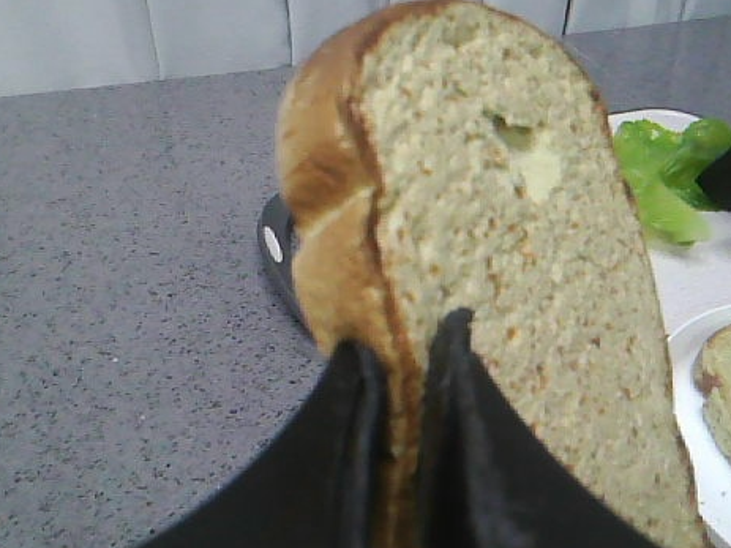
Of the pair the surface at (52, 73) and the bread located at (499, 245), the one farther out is the surface at (52, 73).
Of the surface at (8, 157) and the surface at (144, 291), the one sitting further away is the surface at (8, 157).
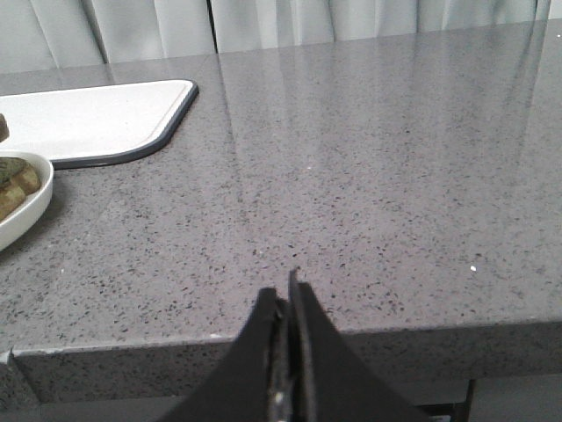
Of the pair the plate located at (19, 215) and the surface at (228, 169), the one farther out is the surface at (228, 169).
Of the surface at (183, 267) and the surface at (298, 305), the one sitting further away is the surface at (183, 267).
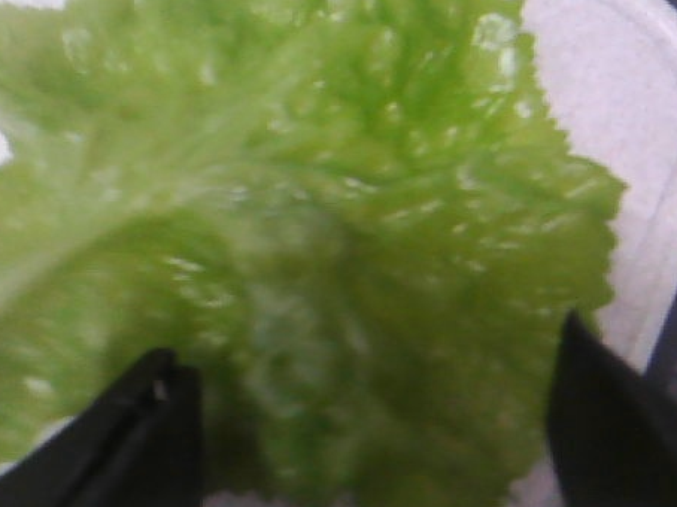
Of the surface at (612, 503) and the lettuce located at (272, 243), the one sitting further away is the lettuce located at (272, 243).
